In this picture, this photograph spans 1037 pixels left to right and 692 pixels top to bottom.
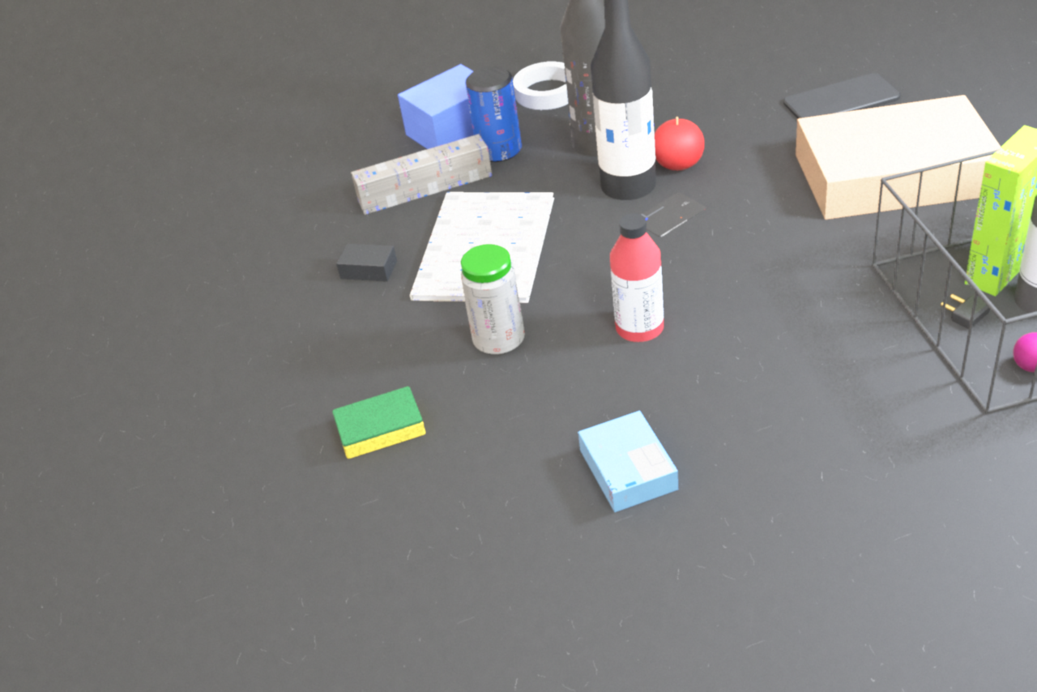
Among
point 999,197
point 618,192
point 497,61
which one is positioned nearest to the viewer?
point 999,197

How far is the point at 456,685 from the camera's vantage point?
111.2 cm

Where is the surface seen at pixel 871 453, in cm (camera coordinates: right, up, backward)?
(36.7, -11.2, -126.0)

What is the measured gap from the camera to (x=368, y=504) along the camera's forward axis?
1289 mm

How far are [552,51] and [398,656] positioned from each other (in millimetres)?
1142

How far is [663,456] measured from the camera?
1249mm

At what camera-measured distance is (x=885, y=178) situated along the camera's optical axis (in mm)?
1391

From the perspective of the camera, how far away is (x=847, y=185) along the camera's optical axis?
5.004 feet

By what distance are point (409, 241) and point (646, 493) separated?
0.561m

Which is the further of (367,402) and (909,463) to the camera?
(367,402)

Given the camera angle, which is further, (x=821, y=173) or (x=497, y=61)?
(x=497, y=61)

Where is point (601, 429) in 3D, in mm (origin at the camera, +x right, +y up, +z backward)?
(88, -89, -1288)

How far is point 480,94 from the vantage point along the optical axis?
1669 millimetres

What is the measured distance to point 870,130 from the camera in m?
1.591

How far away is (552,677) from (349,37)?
132.6 cm

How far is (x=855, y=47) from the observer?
1.865 m

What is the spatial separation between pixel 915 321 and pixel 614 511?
1.436 feet
